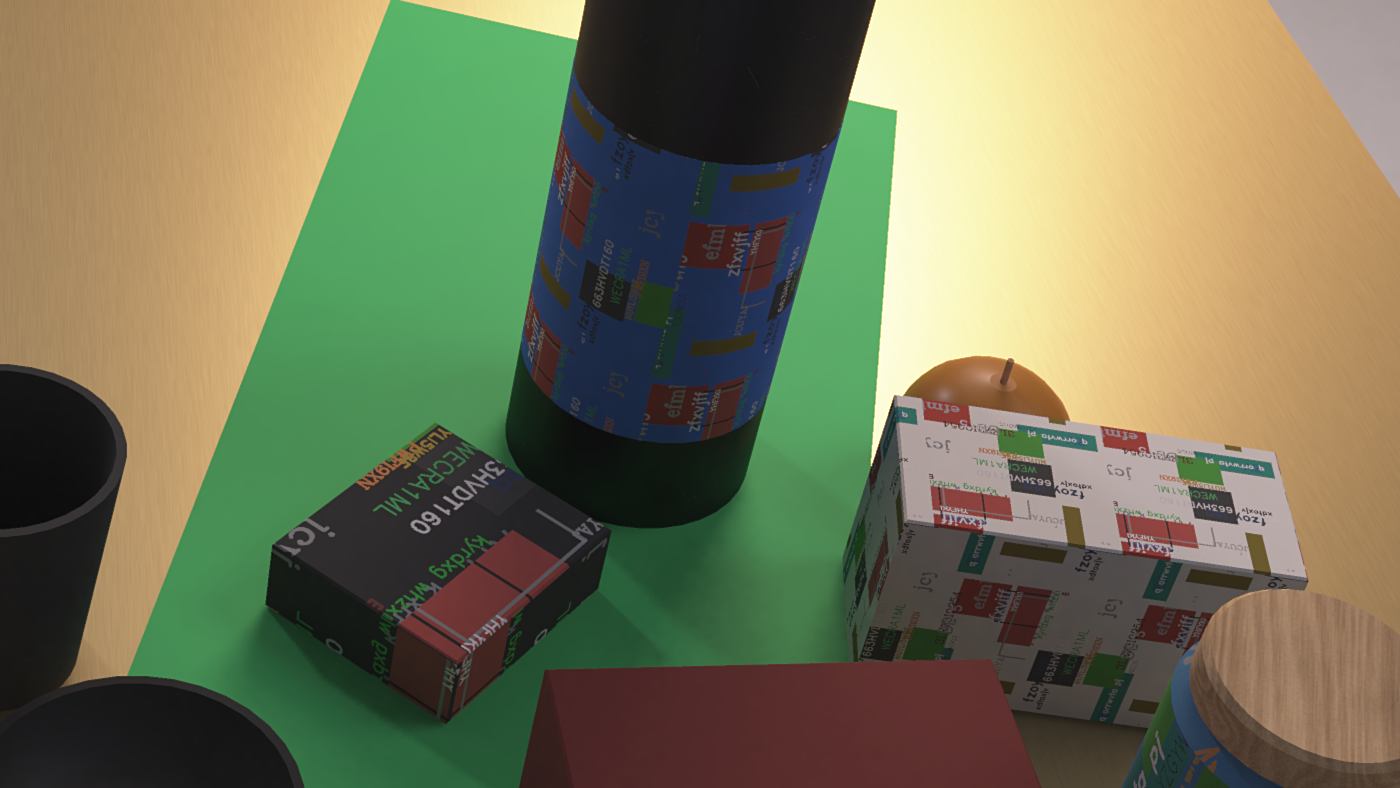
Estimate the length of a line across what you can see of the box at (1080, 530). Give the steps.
Real span ≈ 9.7 cm
Endpoints: (1053, 714), (1097, 425)
Span in pixels = √((1097 - 1053)² + (714 - 425)²) = 292 px
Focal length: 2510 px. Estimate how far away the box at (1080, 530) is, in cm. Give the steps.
Distance from the camera = focal length · real span / span in pixels = 2510 · 9.7 / 292 = 83.4 cm
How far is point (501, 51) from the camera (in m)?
1.077
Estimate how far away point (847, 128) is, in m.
1.083
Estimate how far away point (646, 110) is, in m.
0.763
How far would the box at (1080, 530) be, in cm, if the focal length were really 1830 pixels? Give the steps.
Distance from the camera = focal length · real span / span in pixels = 1830 · 9.7 / 292 = 60.8 cm
